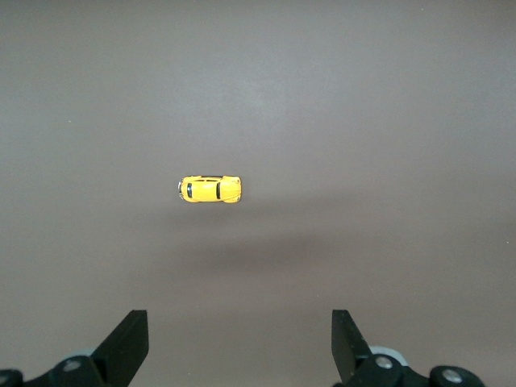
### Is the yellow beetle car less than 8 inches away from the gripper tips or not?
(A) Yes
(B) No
B

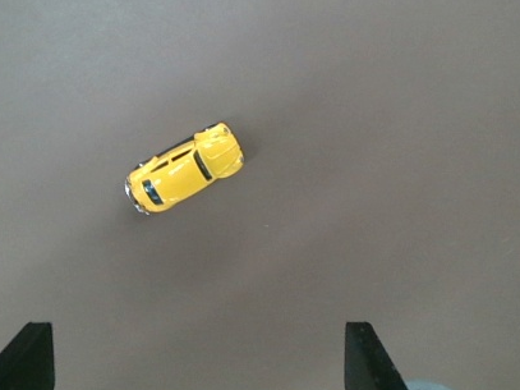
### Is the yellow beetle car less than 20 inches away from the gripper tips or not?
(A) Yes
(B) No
A

